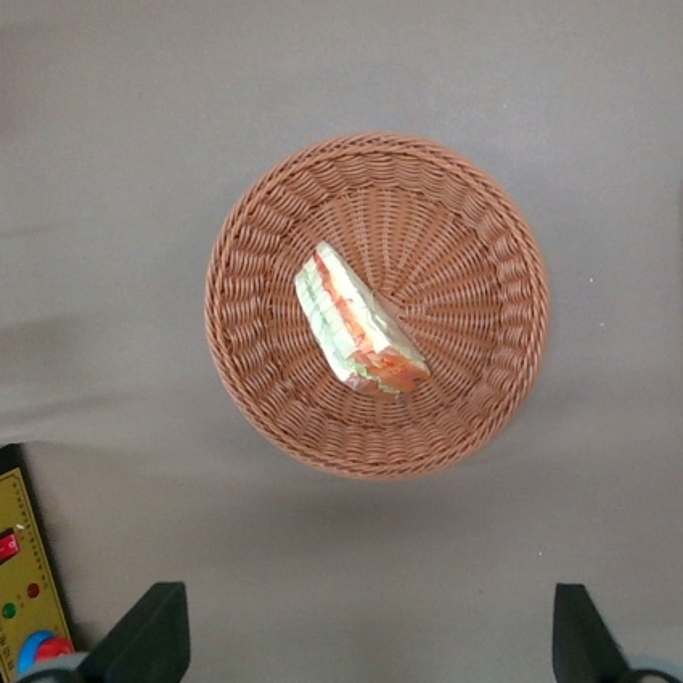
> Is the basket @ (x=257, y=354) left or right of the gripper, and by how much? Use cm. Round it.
left by 14 cm
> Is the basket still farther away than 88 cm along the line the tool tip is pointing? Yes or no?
no
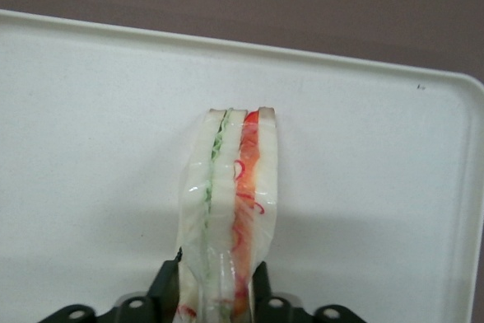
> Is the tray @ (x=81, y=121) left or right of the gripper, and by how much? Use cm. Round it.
left by 10 cm
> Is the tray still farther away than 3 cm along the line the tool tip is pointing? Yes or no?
yes
